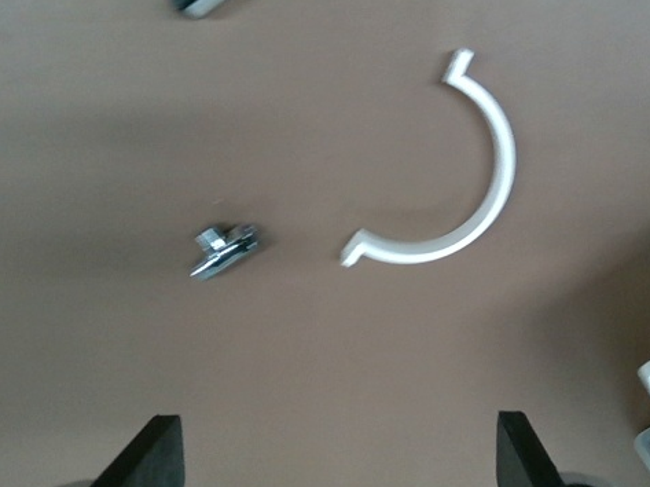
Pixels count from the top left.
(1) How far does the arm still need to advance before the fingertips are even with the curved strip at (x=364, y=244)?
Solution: ~0.284 m
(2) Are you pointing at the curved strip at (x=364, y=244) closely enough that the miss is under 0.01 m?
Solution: No
